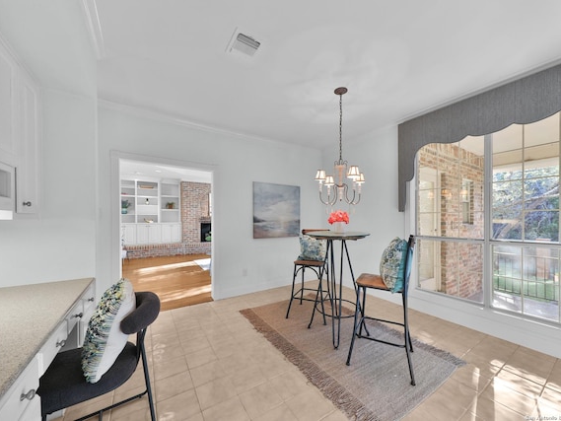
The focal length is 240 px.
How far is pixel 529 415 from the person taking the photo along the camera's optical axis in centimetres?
147

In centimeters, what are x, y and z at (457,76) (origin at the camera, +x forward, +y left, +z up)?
(223, -172, 130)

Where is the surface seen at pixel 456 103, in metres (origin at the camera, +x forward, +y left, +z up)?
(2.65, -2.03, 1.24)

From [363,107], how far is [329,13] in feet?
5.09

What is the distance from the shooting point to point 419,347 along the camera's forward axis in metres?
2.24

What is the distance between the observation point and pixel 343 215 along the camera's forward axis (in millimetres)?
2355

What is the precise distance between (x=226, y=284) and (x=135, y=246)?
505cm

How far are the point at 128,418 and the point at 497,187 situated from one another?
12.5 feet

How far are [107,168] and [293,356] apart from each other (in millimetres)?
2974

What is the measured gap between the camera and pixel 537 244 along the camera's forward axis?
2209 mm

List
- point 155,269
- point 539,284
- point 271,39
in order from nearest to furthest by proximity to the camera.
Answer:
point 271,39 < point 539,284 < point 155,269

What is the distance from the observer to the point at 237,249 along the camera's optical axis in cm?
395

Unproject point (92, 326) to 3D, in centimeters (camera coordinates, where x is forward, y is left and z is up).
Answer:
(124, 92, -57)

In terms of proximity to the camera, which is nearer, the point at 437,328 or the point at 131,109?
the point at 437,328

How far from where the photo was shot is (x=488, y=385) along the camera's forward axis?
1727 mm

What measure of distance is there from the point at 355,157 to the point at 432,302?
2472 millimetres

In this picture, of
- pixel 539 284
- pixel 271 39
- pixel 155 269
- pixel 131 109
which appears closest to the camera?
pixel 271 39

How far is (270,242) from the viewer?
430 centimetres

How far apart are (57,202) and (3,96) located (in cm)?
85

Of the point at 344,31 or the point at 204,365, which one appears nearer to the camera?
the point at 344,31

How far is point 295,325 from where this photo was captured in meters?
2.79

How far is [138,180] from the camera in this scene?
800 centimetres

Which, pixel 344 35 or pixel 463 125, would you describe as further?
pixel 463 125
